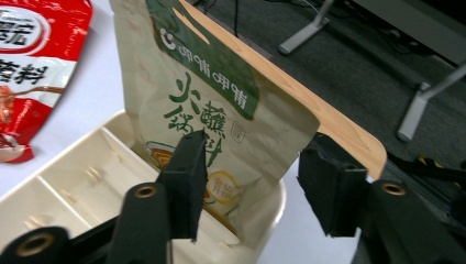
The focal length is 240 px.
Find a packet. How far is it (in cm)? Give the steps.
Position in the image: (195, 89)
Edge pixels: (116, 41), (281, 176)
Size in the image = sqrt((281 - 116)^2 + (176 - 41)^2) = 213 px
Real size: about 12.8 cm
Distance = focal length * real size / size in the image = 240 * 12.8 / 213 = 14.4 cm
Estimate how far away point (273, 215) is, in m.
0.139
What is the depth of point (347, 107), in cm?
126.7
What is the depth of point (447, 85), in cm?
124.1
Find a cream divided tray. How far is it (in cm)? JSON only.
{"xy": [70, 195], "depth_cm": 19.4}
